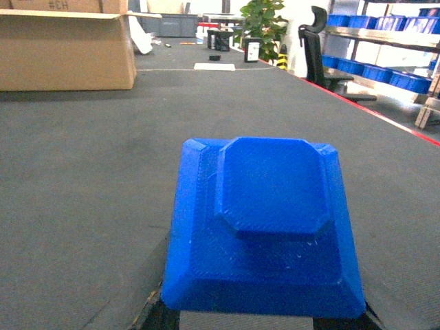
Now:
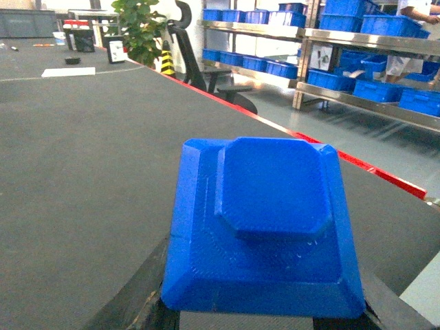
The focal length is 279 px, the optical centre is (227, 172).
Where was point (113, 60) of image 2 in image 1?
[248, 59]
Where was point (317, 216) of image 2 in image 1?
on the gripper
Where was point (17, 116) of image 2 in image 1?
[183, 98]
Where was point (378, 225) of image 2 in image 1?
out of view
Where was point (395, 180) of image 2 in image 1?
out of view
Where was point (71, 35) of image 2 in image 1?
[212, 36]
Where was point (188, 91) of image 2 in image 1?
[322, 92]
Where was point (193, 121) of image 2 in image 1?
[331, 120]
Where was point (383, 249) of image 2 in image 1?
out of view
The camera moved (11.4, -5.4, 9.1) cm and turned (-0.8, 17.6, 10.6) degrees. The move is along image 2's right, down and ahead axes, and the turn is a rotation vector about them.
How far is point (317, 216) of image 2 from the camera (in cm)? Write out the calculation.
In image 1: it moves with the camera, so can't triangulate
Estimated depth ~ 6.2 cm
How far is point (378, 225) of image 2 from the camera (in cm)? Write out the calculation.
In image 1: out of view, so can't triangulate
Estimated depth ~ 43.6 cm
